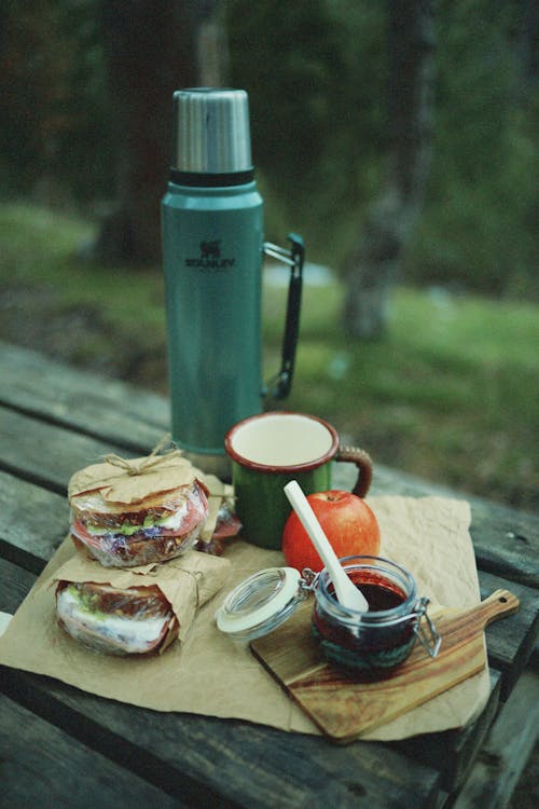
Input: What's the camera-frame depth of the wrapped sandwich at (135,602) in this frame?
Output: Looks like 81.1 cm.
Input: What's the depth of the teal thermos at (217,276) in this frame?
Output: Looks like 99.3 cm.
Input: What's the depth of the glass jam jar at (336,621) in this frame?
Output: Looks like 77.6 cm.
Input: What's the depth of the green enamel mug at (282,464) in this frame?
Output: Looks like 98.6 cm.
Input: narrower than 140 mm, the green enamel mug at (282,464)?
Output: Yes
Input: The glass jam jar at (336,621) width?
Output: Close to 7.8 cm.
